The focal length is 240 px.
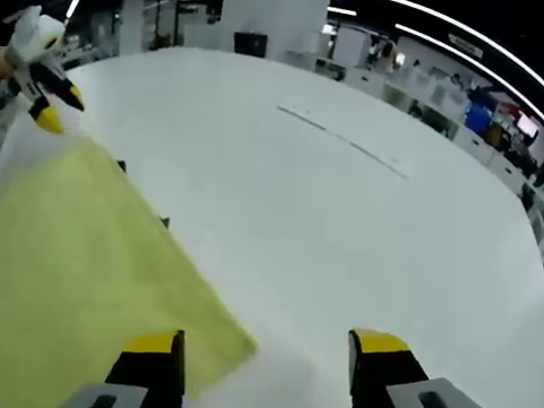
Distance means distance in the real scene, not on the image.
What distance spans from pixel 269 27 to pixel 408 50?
444.8 cm

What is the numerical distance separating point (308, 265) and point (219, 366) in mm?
105

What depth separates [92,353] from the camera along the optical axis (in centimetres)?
9.7

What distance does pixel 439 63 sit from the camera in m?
4.058

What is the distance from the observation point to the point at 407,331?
150mm

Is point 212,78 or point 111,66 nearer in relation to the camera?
point 212,78

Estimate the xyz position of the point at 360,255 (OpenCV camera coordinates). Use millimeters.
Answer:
(81, 46, 205)

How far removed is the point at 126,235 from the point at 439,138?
90.3cm

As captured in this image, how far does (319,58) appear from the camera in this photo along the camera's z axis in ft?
7.183

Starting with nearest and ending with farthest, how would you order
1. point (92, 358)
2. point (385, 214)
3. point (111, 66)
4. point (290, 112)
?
1. point (92, 358)
2. point (385, 214)
3. point (290, 112)
4. point (111, 66)

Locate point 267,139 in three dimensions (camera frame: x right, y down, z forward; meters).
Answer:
(-0.006, -0.096, 0.349)

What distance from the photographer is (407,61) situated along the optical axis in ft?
14.778

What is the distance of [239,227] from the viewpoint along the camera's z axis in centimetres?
20.6

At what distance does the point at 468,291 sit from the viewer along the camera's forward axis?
0.623 feet

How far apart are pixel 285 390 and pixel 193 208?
0.169 meters

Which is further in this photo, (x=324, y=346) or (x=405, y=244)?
(x=405, y=244)

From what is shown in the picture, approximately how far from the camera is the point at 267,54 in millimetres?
2445

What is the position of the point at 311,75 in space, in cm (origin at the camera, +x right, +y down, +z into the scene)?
(17.3, -56.9, 93.6)

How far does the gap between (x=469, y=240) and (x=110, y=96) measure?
2.620 ft

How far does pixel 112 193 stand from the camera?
0.209 metres

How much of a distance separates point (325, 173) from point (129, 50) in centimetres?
676.0

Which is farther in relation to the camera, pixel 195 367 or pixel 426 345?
pixel 426 345

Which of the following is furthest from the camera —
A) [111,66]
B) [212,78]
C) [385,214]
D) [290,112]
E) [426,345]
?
[111,66]
